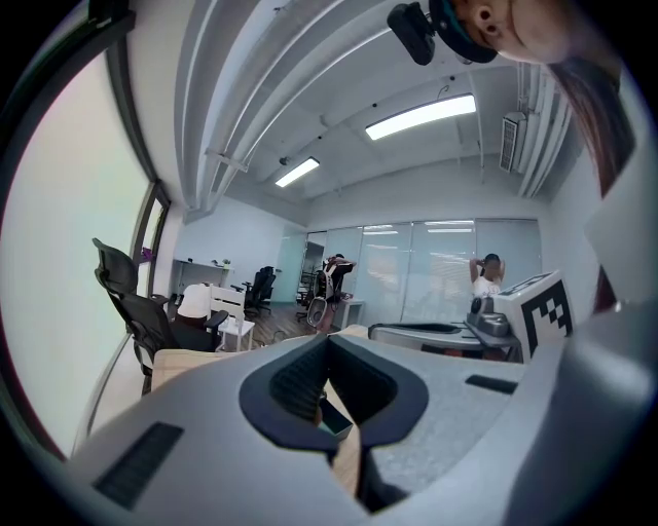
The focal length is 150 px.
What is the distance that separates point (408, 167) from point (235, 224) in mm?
4025

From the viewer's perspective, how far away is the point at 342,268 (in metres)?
2.49

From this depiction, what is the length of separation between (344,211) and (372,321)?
2.68 meters

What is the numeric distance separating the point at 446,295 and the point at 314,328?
99.47 inches

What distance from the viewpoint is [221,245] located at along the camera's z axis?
2.99 m

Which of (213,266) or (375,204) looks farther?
(375,204)

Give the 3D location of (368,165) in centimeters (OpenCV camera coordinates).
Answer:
(84.5, -195.6, 283.1)

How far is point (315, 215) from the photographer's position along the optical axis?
4623 millimetres

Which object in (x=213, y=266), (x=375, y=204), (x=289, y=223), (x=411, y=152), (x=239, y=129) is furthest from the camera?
(x=289, y=223)

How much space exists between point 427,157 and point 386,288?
260.4cm

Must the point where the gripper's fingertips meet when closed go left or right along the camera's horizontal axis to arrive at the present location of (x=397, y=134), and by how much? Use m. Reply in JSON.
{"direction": "right", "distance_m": 1.117}

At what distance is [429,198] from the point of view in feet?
8.11

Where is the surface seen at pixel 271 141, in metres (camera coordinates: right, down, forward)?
(-1.002, -2.167, 2.294)

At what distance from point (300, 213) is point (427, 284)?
388.3 cm

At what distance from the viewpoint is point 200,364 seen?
389 mm

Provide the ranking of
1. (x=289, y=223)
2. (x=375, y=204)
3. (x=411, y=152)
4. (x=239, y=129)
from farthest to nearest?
1. (x=289, y=223)
2. (x=375, y=204)
3. (x=411, y=152)
4. (x=239, y=129)

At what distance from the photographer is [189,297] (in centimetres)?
151.8

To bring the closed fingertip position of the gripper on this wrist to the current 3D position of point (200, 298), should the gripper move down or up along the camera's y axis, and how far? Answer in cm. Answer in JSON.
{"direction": "down", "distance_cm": 41.1}

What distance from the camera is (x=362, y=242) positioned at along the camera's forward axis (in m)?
3.38

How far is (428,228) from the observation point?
2.48 metres

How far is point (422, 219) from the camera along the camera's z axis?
2.54 metres

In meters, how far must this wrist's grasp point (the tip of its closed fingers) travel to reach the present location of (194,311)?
2.10

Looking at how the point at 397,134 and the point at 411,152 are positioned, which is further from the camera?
the point at 411,152

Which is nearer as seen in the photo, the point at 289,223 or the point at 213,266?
the point at 213,266

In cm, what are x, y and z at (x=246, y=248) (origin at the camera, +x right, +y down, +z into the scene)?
(-193.0, -30.3, 342.3)

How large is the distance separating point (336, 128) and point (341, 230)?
2273mm

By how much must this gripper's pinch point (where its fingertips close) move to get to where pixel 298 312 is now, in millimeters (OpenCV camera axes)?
(-729, 1254, 3612)
